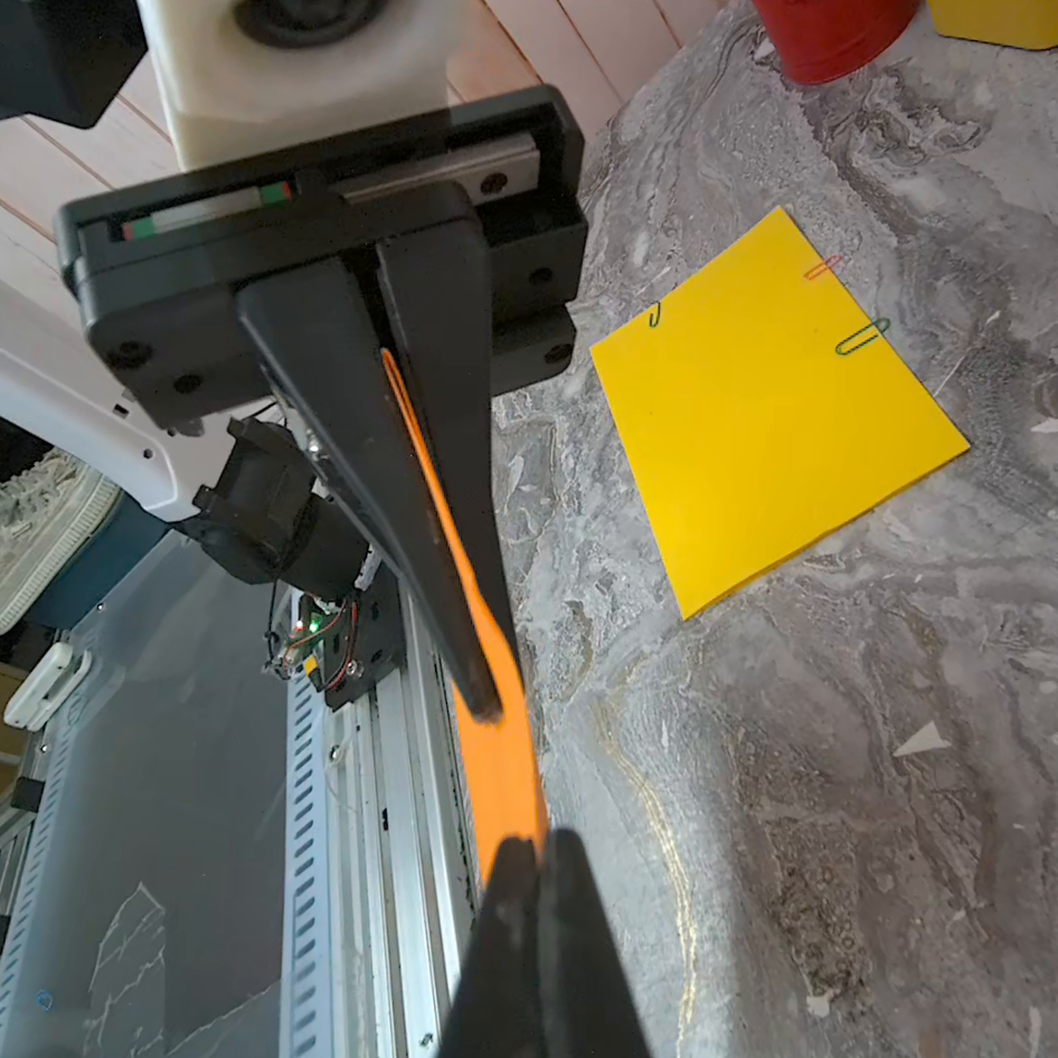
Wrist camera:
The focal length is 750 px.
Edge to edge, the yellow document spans fifteen centimetres.
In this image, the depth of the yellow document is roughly forty centimetres.
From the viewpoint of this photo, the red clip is forty-three centimetres away.
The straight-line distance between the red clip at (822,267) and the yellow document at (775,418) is nine centimetres.
